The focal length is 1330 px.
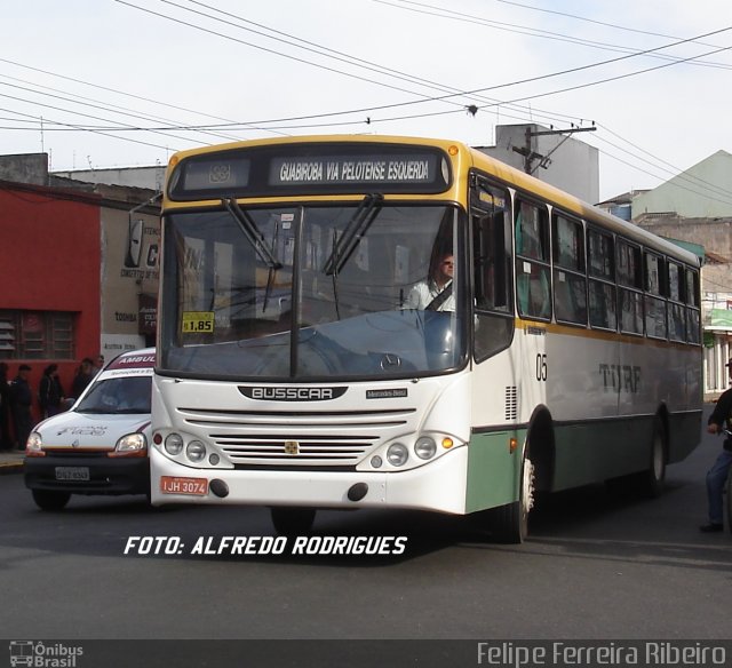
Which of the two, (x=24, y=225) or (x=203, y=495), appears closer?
(x=203, y=495)

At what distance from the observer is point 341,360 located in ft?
31.8

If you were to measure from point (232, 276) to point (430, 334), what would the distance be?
62.9 inches

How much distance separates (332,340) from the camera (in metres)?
9.74

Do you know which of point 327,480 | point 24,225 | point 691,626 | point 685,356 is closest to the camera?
point 691,626

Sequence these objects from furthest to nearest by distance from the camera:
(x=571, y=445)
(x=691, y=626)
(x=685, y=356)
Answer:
(x=685, y=356) > (x=571, y=445) > (x=691, y=626)

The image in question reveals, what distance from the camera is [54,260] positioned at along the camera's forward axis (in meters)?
29.2

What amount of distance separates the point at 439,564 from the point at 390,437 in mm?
1474

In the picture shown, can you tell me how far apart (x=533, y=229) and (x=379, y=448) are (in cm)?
322

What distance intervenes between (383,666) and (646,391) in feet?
32.3

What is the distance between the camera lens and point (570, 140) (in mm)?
64250

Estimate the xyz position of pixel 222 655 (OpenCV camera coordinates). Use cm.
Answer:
(-76, 171, 708)

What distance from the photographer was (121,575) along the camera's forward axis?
9750 mm

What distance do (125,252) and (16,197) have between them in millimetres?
3474

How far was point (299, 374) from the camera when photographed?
9734 millimetres

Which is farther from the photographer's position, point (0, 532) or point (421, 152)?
point (0, 532)

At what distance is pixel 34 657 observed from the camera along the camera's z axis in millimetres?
7051

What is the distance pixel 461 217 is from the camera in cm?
991

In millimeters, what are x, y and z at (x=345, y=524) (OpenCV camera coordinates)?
(-195, 1855, 13000)

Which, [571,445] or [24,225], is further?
[24,225]

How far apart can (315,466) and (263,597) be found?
117 cm

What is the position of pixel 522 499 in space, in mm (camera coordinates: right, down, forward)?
(1317, 1394, 11258)

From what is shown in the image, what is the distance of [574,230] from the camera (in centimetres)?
1321
